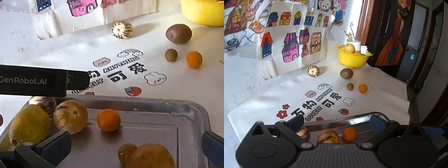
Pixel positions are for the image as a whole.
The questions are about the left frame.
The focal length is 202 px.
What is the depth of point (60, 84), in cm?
15.3
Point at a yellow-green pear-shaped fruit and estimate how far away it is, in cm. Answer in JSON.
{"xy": [29, 125], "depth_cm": 23.8}
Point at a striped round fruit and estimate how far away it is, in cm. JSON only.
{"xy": [122, 29], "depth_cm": 50.2}
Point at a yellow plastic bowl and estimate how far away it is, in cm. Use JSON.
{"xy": [211, 11], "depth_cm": 50.2}
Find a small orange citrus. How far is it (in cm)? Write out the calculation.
Position in the image: (108, 120)
Edge pixels: (96, 120), (121, 120)
Size in pixels = 121 - 96 = 25 px
Actual size: about 3.5 cm
Distance from the camera = focal length * actual size / size in pixels = 202 * 3.5 / 25 = 28.3 cm
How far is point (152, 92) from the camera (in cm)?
35.5
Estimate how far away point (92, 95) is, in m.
0.335
